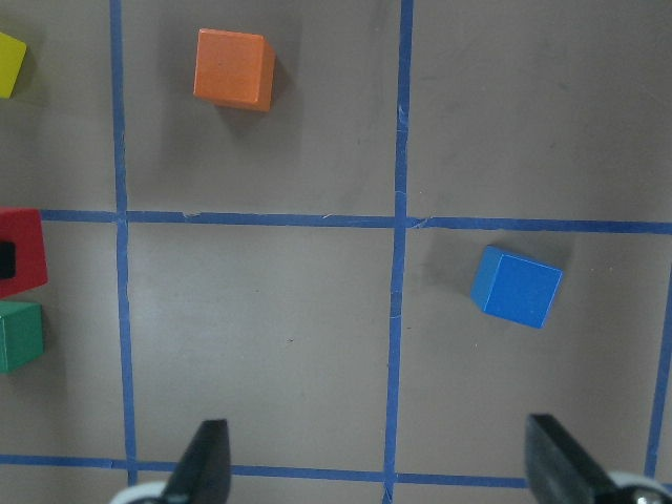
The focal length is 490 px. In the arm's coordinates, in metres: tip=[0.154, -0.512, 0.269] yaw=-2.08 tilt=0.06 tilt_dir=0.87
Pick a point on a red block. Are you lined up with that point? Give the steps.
Red block: at (19, 223)
Where the gripper would land: (370, 292)
Gap right in the image: about -0.214 m
Gap up in the image: about 0.067 m
Image right, in the arm's axes = (cos(yaw), sin(yaw)) = (cos(-2.08), sin(-2.08)) = (-0.487, -0.873)
Image up, in the arm's axes = (-sin(yaw), cos(yaw)) = (0.873, -0.487)
Move = gap right * image right + gap up * image up = -0.214 * (-0.487, -0.873) + 0.067 * (0.873, -0.487) = (0.163, 0.154) m
New position = tip + move = (0.154, -0.512) + (0.163, 0.154) = (0.317, -0.358) m
Distance to move = sqrt(0.163^2 + 0.154^2) = 0.224 m
Lined up (within 0.02 m)? 0.224 >= 0.02, so no
